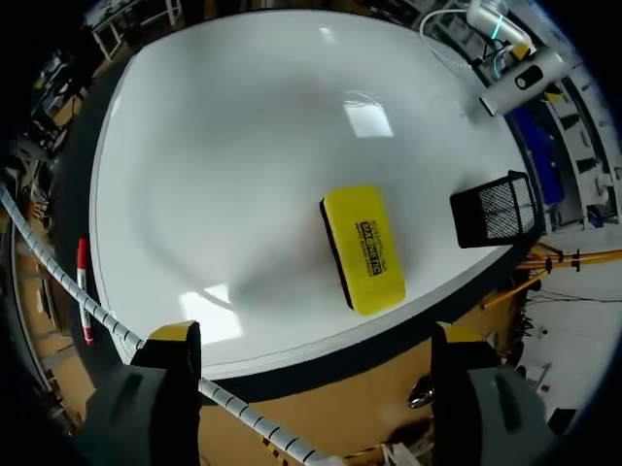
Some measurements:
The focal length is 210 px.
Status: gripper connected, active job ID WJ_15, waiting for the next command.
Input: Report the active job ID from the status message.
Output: The active job ID is WJ_15.
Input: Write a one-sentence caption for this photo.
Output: A wrist camera looks down at a white table holding a yellow magnetic eraser and a black mesh holder.
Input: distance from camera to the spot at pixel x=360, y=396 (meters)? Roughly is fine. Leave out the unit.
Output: 0.95
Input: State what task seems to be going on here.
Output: Possibly picking up the eraser
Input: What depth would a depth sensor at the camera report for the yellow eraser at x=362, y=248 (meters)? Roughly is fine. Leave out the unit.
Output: 0.16
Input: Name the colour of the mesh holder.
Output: Black
